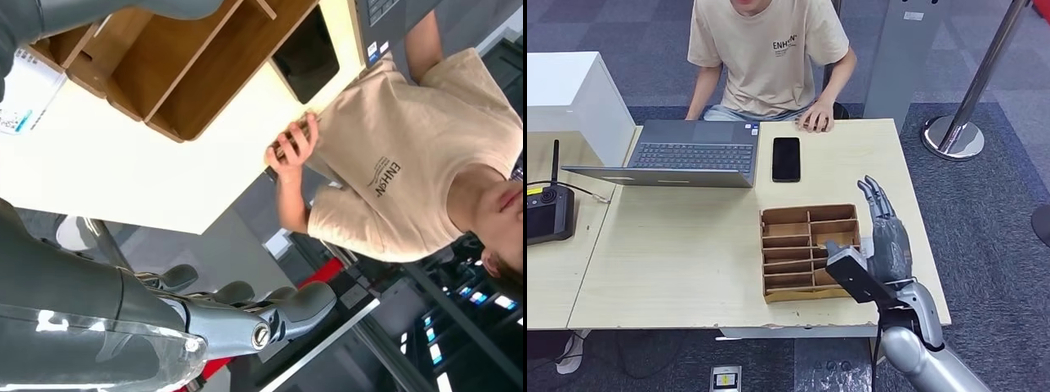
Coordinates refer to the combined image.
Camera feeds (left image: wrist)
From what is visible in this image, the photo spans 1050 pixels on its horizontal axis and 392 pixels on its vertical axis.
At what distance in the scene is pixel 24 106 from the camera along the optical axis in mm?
283

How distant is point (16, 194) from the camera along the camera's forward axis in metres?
0.35

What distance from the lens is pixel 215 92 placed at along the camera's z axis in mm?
249

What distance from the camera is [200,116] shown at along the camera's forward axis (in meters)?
0.25

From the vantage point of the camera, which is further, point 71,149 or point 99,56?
point 71,149

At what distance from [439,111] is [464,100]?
7.2cm

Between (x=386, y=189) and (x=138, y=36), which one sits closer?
(x=138, y=36)

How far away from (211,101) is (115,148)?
0.648 feet

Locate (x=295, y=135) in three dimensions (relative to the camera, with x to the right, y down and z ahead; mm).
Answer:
(55, -101, 615)

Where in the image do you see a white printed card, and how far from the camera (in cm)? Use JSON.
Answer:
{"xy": [24, 95], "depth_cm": 27.7}

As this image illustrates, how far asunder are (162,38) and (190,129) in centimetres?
6.3

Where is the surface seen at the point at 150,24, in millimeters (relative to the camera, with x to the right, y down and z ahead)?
(-78, -121, 252)

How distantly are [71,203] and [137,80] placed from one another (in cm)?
23.6

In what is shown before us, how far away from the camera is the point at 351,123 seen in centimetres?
89.9

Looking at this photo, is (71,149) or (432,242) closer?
(71,149)

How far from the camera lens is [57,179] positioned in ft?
1.23

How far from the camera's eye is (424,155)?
823 mm

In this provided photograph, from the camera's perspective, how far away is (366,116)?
2.899ft
